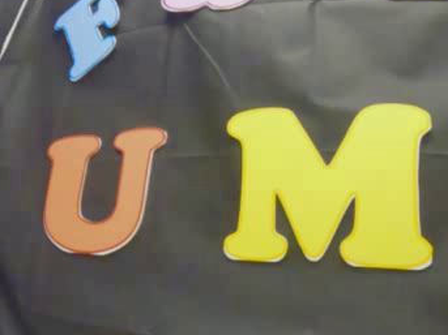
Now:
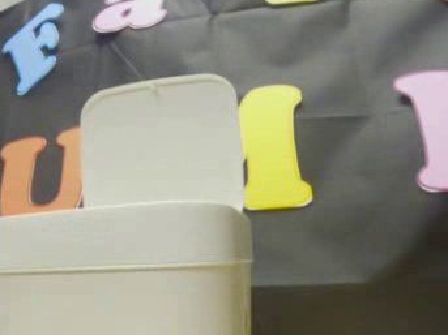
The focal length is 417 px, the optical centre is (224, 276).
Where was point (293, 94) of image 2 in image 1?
[420, 119]
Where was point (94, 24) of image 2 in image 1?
[164, 0]
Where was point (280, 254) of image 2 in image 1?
[382, 328]
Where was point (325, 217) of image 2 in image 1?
[444, 287]
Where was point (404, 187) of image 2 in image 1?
out of view
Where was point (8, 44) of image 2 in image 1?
[61, 20]
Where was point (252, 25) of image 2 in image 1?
[365, 18]
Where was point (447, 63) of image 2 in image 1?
out of view
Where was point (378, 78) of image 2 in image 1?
out of view
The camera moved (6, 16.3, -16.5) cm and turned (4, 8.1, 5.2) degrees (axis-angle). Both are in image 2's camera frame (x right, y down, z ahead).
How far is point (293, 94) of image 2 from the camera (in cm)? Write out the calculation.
Same point in image 1: (420, 119)
Lens distortion: too large to triangulate
Depth ~ 78.9 cm
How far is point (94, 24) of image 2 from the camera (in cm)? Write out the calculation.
Same point in image 1: (164, 0)
Lens distortion: too large to triangulate
Depth ~ 96.2 cm
